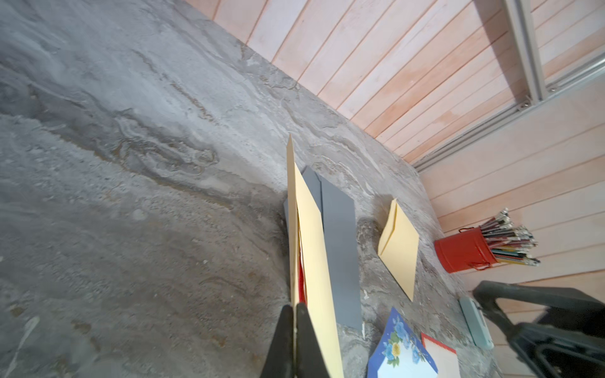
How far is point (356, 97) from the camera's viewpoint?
57.4cm

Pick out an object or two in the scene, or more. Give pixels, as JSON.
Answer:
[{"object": "envelope", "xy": [314, 249]}]

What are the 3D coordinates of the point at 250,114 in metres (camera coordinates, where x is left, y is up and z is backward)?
(0.075, 0.118, -0.340)

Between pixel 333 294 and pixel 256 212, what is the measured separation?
5.83 inches

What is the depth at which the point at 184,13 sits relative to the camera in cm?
34.3

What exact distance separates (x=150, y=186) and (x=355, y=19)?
0.474 metres

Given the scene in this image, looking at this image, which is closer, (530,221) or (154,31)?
(154,31)

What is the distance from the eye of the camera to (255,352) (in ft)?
0.655

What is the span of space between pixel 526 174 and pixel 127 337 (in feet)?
3.087

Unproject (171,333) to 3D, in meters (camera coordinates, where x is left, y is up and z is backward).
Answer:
(0.099, -0.103, -0.167)

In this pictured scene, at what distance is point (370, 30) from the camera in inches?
17.77

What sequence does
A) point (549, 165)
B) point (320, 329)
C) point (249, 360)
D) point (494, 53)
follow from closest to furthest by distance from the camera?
point (320, 329)
point (249, 360)
point (494, 53)
point (549, 165)

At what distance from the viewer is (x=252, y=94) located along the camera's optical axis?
14.35 inches

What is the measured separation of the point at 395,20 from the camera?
442 millimetres

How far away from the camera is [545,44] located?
509 millimetres

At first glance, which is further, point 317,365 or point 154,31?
point 154,31

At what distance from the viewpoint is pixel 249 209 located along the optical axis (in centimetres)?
26.3

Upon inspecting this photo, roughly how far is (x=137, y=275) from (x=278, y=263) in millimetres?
137
